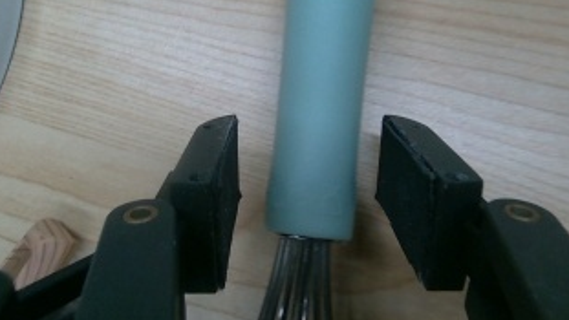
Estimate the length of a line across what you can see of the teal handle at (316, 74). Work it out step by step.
Physical size ~ 2.1 cm
Edge pixels: (283, 71), (363, 79)
Size in pixels = sqrt((363 - 283)**2 + (79 - 71)**2) = 80 px
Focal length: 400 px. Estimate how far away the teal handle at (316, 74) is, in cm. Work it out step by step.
Depth = focal length * physical size / size in pixels = 400 * 2.1 / 80 = 10.5 cm
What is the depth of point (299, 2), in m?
0.106
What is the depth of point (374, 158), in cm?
11.7
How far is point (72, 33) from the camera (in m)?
0.137
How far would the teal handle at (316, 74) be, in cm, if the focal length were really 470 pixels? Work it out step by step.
Depth = focal length * physical size / size in pixels = 470 * 2.1 / 80 = 12.3 cm
